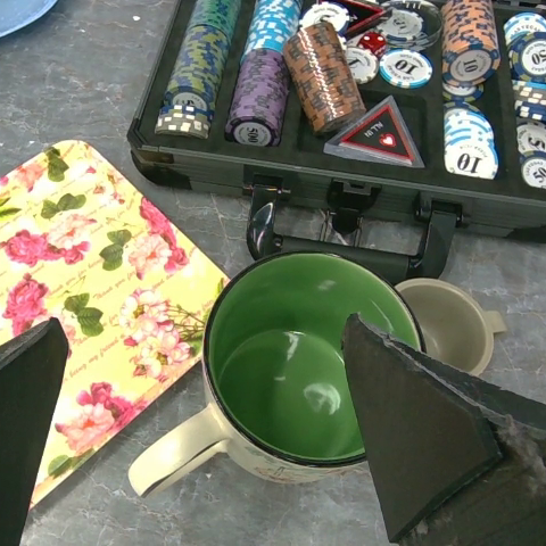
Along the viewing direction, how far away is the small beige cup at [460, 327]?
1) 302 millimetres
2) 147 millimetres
1
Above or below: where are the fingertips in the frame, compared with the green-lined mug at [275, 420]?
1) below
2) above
2
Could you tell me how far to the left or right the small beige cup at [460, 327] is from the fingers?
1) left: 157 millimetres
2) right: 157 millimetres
2
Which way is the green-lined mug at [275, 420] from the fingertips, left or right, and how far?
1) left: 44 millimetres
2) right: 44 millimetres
2
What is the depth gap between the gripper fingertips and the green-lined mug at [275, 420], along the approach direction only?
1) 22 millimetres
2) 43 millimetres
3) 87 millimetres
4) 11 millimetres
2
